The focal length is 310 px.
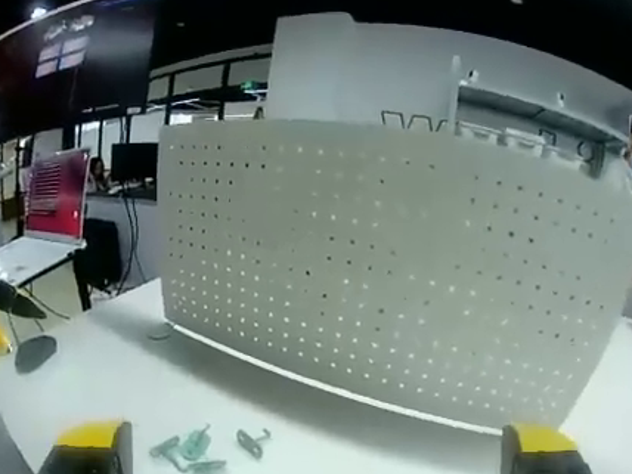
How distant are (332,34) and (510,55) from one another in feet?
5.469

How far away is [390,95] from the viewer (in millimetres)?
2605

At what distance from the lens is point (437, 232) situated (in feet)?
1.082

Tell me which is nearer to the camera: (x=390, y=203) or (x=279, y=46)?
(x=390, y=203)

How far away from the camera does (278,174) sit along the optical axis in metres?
0.391

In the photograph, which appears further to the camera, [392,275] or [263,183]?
[263,183]

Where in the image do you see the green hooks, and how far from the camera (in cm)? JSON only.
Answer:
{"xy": [197, 454], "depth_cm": 27.9}

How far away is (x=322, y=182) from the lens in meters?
0.371

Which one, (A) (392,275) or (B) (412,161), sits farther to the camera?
(A) (392,275)

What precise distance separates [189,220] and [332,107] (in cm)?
255.7

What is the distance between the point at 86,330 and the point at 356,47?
9.978 feet

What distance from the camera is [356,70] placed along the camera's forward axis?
104.12 inches

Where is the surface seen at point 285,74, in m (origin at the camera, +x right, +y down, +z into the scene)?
(-0.283, -1.589, 2.731)

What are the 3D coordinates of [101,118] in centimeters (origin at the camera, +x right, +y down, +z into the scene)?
(-47.8, -28.8, 54.9)

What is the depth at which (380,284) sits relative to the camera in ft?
1.206

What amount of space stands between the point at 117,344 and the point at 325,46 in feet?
9.744

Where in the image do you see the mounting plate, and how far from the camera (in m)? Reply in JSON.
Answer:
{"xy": [397, 265], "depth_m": 0.355}

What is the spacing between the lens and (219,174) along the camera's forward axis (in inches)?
16.79

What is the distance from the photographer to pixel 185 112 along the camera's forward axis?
410.8cm
